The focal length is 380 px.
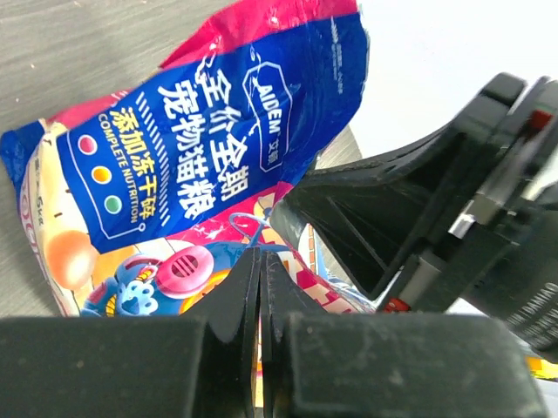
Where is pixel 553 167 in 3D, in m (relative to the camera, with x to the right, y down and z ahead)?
(0.077, -0.012, 0.107)

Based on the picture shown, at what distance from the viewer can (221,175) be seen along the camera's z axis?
212mm

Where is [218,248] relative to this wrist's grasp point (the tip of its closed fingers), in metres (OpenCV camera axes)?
(-0.028, 0.006, 0.080)

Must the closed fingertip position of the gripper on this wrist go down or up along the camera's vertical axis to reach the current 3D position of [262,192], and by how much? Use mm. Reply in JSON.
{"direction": "up", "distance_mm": 29}

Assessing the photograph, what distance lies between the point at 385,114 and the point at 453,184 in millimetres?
563

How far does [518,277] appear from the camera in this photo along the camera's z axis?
0.129 metres

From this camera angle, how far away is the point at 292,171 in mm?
204

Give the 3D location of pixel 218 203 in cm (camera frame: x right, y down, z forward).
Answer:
(-3.6, -0.3, 22.1)

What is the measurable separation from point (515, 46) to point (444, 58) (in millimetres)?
89

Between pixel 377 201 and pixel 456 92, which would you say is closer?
pixel 377 201

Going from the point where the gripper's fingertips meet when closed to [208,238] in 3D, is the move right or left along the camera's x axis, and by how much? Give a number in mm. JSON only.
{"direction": "left", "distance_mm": 34}

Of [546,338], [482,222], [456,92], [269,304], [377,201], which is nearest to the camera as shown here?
[269,304]

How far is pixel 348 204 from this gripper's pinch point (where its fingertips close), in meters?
0.058

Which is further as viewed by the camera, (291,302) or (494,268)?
(494,268)

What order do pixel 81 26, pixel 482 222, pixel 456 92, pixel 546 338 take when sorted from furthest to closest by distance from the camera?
1. pixel 456 92
2. pixel 81 26
3. pixel 546 338
4. pixel 482 222

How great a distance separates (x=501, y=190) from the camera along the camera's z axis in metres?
0.107

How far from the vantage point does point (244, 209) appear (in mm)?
224

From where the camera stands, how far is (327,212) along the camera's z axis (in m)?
0.196

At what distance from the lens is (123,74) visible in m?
0.405

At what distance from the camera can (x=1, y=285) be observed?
32.2 centimetres

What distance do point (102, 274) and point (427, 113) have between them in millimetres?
546

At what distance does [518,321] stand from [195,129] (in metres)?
0.165

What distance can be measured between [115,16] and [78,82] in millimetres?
90

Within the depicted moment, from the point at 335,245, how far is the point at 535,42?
1.505 ft

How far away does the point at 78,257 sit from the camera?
236mm

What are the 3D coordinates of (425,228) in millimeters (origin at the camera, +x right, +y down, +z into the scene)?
(55, 7, 143)

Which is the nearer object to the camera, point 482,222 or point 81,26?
point 482,222
